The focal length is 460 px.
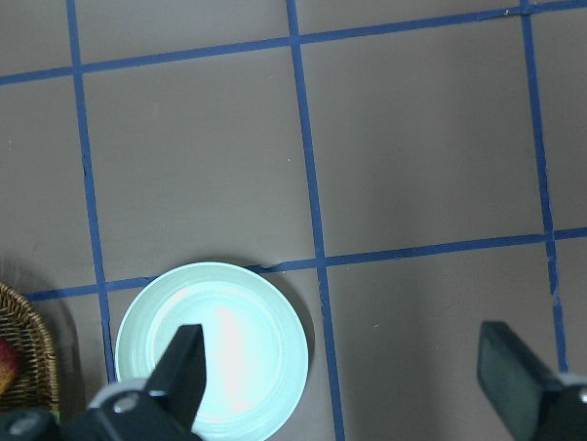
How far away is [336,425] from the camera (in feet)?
1.58

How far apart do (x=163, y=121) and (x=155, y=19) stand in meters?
0.11

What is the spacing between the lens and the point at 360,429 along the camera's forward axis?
479 mm

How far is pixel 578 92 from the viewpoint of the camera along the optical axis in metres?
0.47

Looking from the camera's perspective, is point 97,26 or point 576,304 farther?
point 97,26

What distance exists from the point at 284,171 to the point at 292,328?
0.16 m

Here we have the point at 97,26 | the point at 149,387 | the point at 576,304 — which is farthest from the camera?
the point at 97,26

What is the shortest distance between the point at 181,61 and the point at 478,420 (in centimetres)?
49.4

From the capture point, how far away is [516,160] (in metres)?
0.47

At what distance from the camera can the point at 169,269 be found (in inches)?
19.45

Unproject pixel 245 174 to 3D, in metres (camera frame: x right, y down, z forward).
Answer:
(-0.051, -0.049, 0.489)

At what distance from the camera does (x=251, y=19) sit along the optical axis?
1.605ft

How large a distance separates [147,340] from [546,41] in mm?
524

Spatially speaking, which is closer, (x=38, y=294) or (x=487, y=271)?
(x=487, y=271)

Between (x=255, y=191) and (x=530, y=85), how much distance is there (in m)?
0.31

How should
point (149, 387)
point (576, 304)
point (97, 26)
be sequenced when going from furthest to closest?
1. point (97, 26)
2. point (576, 304)
3. point (149, 387)

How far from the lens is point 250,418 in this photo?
47.9 centimetres

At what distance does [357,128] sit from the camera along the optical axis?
18.92 inches

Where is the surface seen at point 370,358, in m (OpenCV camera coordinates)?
(0.081, 0.146, 0.479)

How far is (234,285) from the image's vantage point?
476mm

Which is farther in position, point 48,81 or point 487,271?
point 48,81

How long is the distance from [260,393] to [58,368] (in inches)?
8.82

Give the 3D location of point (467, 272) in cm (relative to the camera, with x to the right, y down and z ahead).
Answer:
(18.2, 5.5, 47.1)
